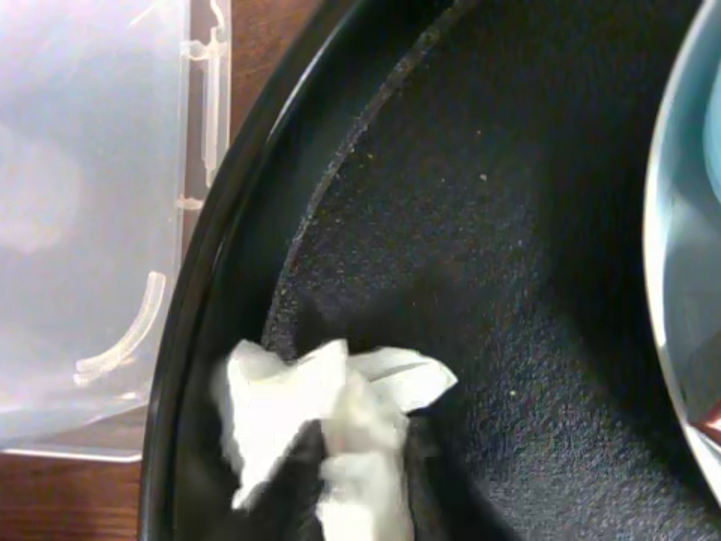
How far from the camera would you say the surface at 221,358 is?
125 mm
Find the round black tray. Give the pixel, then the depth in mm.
520,256, 111 mm
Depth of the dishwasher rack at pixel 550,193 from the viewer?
Not found
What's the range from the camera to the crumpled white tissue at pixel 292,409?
99 mm
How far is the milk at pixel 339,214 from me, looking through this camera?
Not in frame
